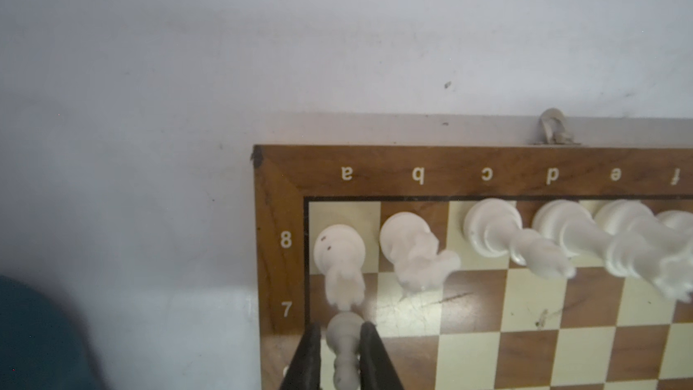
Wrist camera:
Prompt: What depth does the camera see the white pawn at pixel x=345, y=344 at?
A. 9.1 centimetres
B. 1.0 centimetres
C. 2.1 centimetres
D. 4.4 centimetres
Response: A

